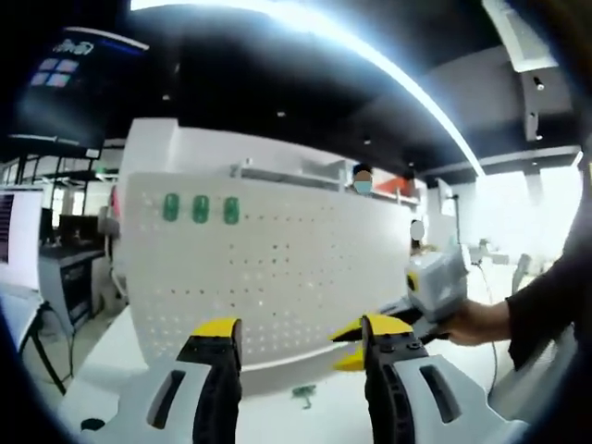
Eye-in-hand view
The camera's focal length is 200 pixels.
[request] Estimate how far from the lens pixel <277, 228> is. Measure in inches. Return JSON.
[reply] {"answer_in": 13.8}
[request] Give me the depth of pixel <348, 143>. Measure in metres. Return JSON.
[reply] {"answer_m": 3.055}
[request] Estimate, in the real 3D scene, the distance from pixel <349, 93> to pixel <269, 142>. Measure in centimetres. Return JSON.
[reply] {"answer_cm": 140.4}
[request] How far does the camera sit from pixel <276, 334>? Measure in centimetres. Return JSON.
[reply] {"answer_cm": 34.4}
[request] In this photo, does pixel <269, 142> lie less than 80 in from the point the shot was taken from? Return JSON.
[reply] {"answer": false}
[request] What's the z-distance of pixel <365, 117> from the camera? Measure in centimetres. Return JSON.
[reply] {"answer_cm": 244.4}
